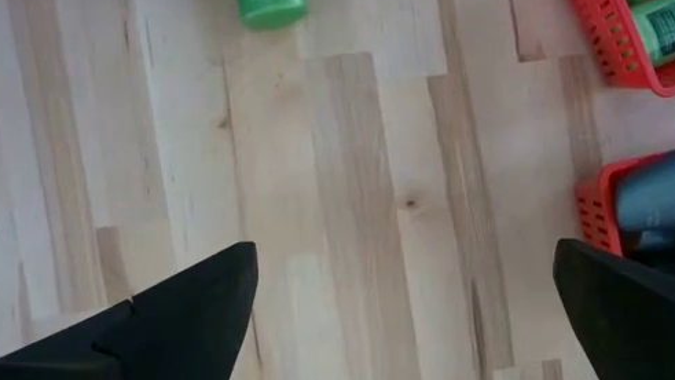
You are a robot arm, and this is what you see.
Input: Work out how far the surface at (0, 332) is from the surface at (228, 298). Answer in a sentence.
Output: My estimate is 261 millimeters.
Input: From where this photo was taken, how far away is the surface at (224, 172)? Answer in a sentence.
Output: I'd estimate 268 millimeters.
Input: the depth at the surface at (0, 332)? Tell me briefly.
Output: 275 millimeters, roughly.
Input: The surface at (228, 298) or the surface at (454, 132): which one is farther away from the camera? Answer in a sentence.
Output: The surface at (454, 132) is farther.
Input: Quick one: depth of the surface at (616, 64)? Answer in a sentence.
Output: That's 237 millimeters.
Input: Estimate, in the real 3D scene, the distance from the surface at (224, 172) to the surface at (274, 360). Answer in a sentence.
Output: The distance is about 115 millimeters.
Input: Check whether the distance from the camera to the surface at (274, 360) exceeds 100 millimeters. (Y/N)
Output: Y.
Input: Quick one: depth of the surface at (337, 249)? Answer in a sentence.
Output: It's about 267 millimeters away.
